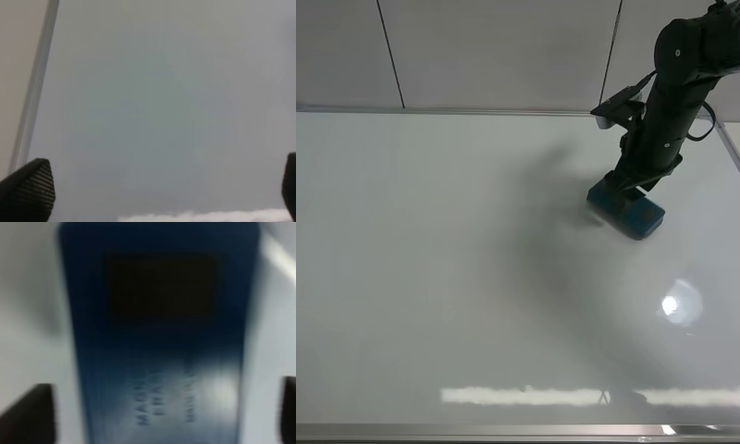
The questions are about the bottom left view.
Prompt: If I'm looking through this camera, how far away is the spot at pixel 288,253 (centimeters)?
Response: 13.5 cm

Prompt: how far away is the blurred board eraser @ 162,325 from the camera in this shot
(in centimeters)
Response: 11.2 cm

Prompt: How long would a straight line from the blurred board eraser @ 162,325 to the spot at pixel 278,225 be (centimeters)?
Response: 5.7 cm

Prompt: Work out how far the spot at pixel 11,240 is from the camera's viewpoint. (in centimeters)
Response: 13.0 cm

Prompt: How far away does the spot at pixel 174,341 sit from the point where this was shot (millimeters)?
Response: 114 mm

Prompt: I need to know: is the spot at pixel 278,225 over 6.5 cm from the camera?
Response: yes

